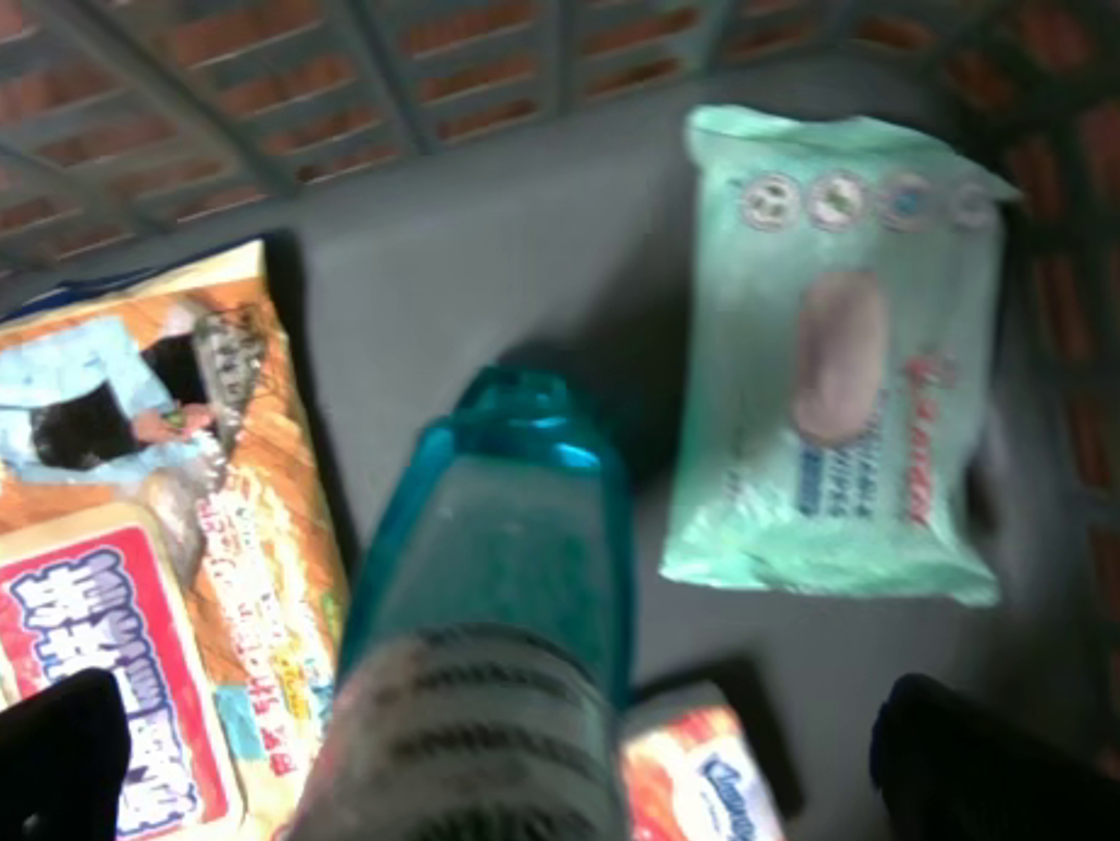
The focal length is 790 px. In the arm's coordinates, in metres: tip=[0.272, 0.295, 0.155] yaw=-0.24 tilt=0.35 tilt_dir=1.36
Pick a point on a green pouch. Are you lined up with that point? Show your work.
Green pouch: at (846, 266)
Spot straight below the gripper: (496, 506)
Gap right in the image ~ 0.083 m
Gap up in the image ~ 0.065 m
Image right, in the arm's axes = (cos(yaw), sin(yaw)) = (cos(-0.24), sin(-0.24)) = (0.971, -0.238)
Image up, in the arm's axes = (-sin(yaw), cos(yaw)) = (0.238, 0.971)
Move = gap right * image right + gap up * image up = 0.083 * (0.971, -0.238) + 0.065 * (0.238, 0.971) = (0.096, 0.043) m
Target = tip + move = (0.272, 0.295) + (0.096, 0.043) = (0.368, 0.338) m
Length of the move = sqrt(0.096**2 + 0.043**2) = 0.105 m
Lined up (within 0.02 m)? 0.105 >= 0.02, so no
